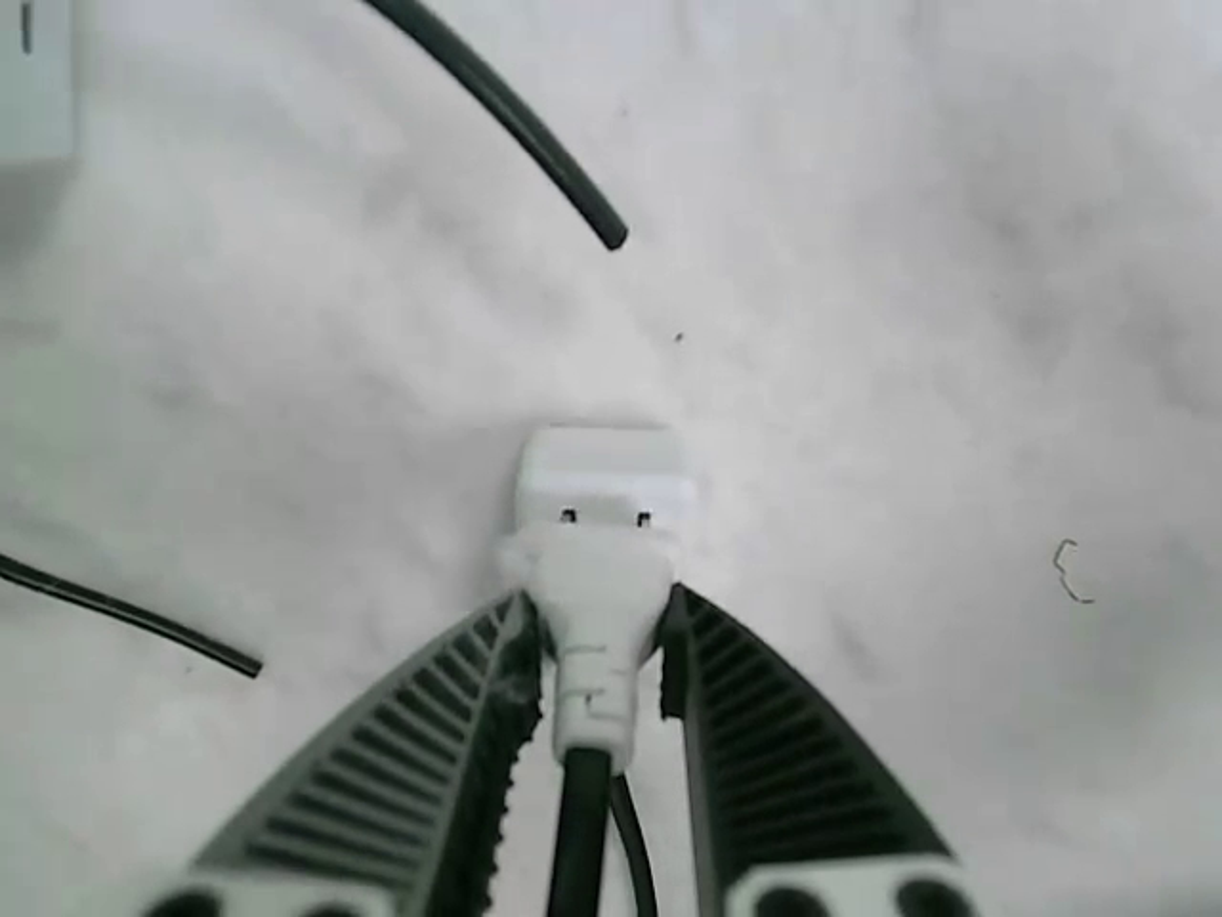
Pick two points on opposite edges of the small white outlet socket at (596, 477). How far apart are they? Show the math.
Actual size ≈ 3.0 cm
Opposite edges: (518, 474), (690, 482)
Size in the image = √((690 − 518)² + (482 − 474)²) = 172 px
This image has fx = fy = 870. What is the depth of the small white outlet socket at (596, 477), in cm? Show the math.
Depth = focal length × actual size / size in the image = 870 × 3.0 / 172 = 15.2 cm
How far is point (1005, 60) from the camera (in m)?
0.127
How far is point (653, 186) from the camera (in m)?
0.134
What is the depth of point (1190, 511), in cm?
15.5
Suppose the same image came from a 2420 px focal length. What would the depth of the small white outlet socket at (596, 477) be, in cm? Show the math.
Depth = focal length × actual size / size in the image = 2420 × 3.0 / 172 = 42.2 cm
